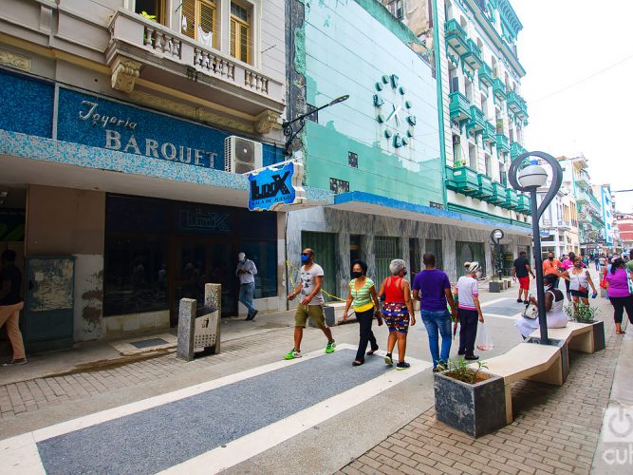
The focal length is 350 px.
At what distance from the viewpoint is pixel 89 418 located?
3.79 m

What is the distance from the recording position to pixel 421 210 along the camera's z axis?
1382 centimetres

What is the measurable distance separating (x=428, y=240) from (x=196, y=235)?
42.4 feet

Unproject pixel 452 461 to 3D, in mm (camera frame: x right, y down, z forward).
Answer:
(1132, 1865, 2880)

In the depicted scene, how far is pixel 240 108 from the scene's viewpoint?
9.97 meters

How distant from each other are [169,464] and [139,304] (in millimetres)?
5973

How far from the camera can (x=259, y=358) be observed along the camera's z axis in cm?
595

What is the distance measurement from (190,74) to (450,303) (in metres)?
7.65

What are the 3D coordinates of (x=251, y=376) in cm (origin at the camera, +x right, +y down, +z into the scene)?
(-93, 201, 501)

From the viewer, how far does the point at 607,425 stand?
132 inches

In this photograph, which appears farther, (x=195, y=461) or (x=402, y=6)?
(x=402, y=6)

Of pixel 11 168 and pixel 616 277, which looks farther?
pixel 616 277

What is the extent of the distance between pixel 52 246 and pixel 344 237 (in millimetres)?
9005

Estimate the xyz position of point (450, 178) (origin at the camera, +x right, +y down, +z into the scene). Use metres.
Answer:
(8.12, -3.59, 20.95)

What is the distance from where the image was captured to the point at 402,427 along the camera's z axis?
3486mm

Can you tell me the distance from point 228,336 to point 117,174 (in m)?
3.96

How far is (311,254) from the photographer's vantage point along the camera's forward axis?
5.81m

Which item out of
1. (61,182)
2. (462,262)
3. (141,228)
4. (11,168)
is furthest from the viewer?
(462,262)

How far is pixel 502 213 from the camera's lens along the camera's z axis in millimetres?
27986

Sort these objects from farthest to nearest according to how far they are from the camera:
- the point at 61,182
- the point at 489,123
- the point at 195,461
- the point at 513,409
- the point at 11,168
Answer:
the point at 489,123 > the point at 61,182 > the point at 11,168 > the point at 513,409 > the point at 195,461

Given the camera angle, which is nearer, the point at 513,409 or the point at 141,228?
the point at 513,409

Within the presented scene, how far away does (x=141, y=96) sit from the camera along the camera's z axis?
27.0 ft

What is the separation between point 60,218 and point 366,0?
50.3 feet
